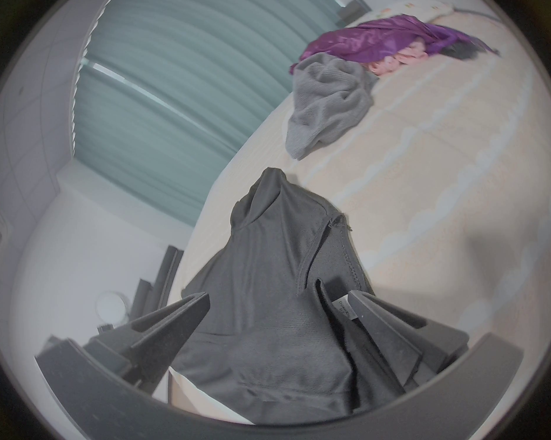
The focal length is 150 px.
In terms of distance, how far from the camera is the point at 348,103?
175mm

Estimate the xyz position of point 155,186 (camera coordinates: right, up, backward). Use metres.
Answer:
(-1.723, 0.479, -1.802)

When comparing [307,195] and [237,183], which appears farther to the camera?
[237,183]

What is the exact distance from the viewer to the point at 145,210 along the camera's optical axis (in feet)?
6.460

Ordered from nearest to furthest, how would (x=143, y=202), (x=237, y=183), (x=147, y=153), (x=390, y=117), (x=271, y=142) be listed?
1. (x=390, y=117)
2. (x=271, y=142)
3. (x=237, y=183)
4. (x=147, y=153)
5. (x=143, y=202)

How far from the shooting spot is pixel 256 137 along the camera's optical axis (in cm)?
80.7

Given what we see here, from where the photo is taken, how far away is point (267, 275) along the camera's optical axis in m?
0.194

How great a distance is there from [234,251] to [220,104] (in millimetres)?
1463

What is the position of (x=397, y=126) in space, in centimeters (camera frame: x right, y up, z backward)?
(14.7, 11.3, -13.4)

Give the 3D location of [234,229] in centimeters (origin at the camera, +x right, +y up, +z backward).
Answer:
(-9.7, -2.2, -34.8)

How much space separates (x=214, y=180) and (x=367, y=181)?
1.903m

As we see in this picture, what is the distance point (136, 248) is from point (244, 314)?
2.563m

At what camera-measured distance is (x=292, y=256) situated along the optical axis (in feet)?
0.562

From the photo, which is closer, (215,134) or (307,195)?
(307,195)

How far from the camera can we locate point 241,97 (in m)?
1.109

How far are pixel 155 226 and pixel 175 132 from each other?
1514 millimetres

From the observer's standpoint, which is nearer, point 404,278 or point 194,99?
point 404,278

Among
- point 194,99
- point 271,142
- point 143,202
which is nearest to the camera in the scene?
point 271,142

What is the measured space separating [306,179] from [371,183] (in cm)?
10.9

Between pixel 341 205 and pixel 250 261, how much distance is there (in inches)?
6.46

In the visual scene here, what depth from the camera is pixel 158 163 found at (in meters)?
1.553

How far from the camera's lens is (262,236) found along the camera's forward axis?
24.9 centimetres

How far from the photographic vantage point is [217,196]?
812mm
